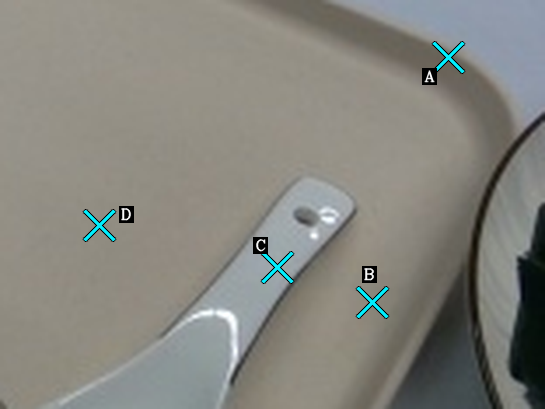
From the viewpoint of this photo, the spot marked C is 20cm away.
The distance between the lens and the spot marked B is 20cm.
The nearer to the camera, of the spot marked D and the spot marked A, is the spot marked D.
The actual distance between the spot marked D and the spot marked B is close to 7cm.
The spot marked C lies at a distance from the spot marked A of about 9cm.
